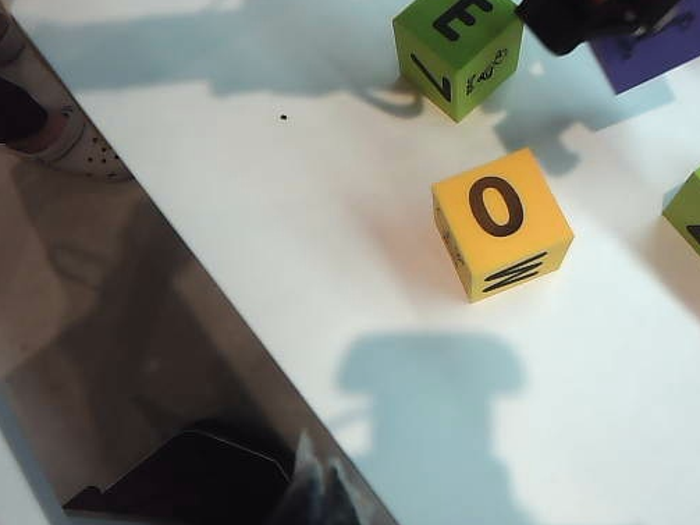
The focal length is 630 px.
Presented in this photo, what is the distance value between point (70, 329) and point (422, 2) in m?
1.097

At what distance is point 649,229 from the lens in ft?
1.063

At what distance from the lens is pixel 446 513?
0.986ft

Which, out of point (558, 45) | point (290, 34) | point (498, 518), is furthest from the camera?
point (290, 34)

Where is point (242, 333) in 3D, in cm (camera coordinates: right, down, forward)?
(-19.3, 12.8, 116.2)

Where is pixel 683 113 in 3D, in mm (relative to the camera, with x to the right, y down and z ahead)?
(184, -82, 339)

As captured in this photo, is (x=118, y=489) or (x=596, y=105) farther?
(x=118, y=489)

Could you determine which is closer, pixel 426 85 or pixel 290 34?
pixel 426 85

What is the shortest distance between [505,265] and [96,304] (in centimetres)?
110.4

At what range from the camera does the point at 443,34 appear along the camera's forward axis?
1.048 ft

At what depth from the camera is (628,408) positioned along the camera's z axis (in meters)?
0.300

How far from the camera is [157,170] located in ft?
1.254

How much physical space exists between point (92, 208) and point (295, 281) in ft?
3.530

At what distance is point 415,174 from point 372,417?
0.134 m

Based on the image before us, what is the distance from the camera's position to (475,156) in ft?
1.154

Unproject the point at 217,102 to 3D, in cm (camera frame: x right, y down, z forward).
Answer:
(-8.1, -9.8, 38.9)

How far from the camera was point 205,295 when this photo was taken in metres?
1.199

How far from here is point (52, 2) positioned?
0.435 metres

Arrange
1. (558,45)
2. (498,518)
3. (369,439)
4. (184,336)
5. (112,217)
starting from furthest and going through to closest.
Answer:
(112,217) → (184,336) → (369,439) → (498,518) → (558,45)

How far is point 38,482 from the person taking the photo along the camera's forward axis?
0.369m

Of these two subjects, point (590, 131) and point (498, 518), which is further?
point (590, 131)

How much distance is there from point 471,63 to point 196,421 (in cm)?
96.6

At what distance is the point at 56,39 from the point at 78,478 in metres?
0.935
